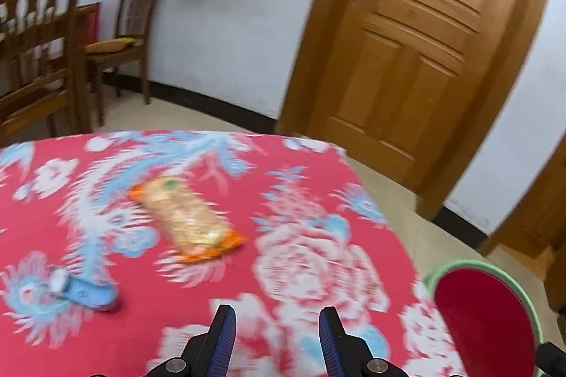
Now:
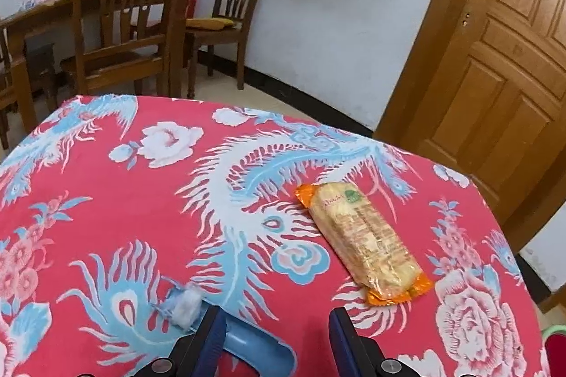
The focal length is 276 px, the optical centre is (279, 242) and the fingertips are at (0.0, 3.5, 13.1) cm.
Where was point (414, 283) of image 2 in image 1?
[224, 241]
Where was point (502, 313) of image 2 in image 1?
[348, 254]
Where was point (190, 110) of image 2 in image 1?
[70, 145]
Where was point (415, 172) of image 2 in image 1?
[261, 150]
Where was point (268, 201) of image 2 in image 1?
[118, 204]
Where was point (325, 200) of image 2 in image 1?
[148, 192]
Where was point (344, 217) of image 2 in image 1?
[160, 202]
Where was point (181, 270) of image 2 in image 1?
[58, 263]
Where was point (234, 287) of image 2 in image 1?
[89, 267]
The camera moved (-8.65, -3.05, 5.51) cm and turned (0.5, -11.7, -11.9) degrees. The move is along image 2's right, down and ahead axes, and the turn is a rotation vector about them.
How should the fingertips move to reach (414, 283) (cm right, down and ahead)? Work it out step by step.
Match in image 1: (224, 241)
Lens distortion: too large to triangulate
Depth: about 16.2 cm
Right of the camera: about 8.7 cm
Down from the camera: about 2.7 cm
Offset = (right, down, depth) - fingertips = (8.7, 2.7, 16.2) - (0.0, 3.5, 13.1) = (8.7, -0.8, 3.1) cm
If I closed now, would that point be between the fingertips? no
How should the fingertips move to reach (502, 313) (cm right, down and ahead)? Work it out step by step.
Match in image 1: (348, 254)
Lens distortion: too large to triangulate
Depth: about 17.8 cm
Right of the camera: about 19.6 cm
Down from the camera: about 6.2 cm
Offset = (right, down, depth) - fingertips = (19.6, 6.2, 17.8) - (0.0, 3.5, 13.1) = (19.6, 2.7, 4.7) cm
If I closed now, would that point be between the fingertips? no
